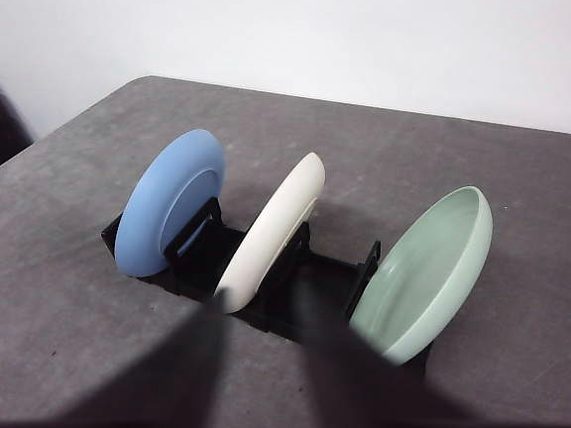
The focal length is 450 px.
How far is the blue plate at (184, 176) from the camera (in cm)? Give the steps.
Actual size: about 18.6 cm
Edge pixels: (119, 269), (215, 138)
Apparent size = sqrt((215 - 119)^2 + (269 - 138)^2) = 162 px
Depth = focal length * actual size / apparent size = 450 * 18.6 / 162 = 51.7 cm
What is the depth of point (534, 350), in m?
0.435
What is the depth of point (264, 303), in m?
0.483
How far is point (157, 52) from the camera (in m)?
1.057
